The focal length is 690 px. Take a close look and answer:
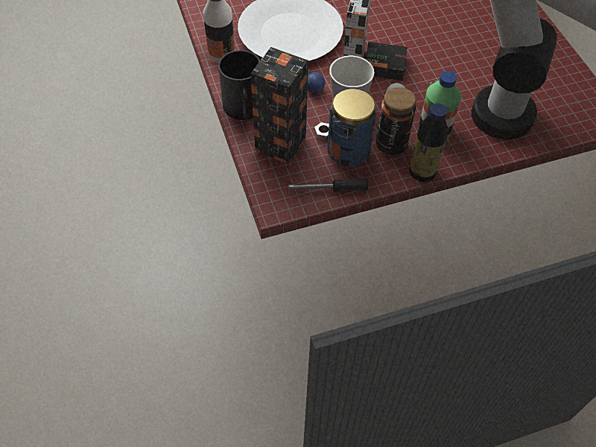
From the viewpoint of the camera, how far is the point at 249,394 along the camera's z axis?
6.628 ft

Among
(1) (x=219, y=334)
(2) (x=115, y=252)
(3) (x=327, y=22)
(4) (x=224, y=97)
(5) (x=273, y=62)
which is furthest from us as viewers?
(2) (x=115, y=252)

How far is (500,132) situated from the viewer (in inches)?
53.37

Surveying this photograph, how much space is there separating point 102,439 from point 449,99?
4.427ft

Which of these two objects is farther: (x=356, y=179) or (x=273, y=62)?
(x=356, y=179)

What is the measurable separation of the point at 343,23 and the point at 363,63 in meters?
0.247

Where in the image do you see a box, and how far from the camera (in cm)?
[357, 27], 135.4 cm

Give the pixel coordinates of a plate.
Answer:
(290, 27)

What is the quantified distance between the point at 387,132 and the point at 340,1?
46.6cm

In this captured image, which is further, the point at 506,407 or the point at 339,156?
the point at 506,407

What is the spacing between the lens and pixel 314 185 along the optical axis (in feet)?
4.221

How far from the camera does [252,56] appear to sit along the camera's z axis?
53.14 inches

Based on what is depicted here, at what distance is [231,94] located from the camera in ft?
4.401

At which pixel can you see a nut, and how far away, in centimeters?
(319, 134), 135.4 centimeters

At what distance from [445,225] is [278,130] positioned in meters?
1.230

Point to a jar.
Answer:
(351,127)

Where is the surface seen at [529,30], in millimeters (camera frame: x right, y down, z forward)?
(399, -332, 1195)

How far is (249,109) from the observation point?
137.6 cm

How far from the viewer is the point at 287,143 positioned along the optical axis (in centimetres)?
128.3

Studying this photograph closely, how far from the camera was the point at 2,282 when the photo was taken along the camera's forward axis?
221.5cm

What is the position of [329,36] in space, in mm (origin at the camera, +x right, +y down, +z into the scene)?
(69, -410, 1518)
